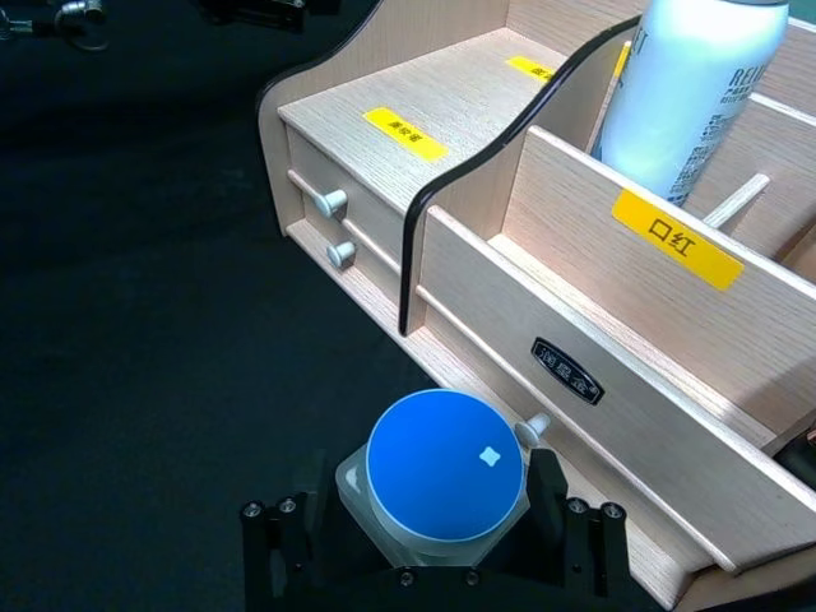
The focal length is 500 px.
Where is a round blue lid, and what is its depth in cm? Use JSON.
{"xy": [443, 455], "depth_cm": 16.9}
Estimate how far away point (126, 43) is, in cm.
45.6
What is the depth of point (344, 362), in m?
0.256
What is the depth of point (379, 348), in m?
0.262
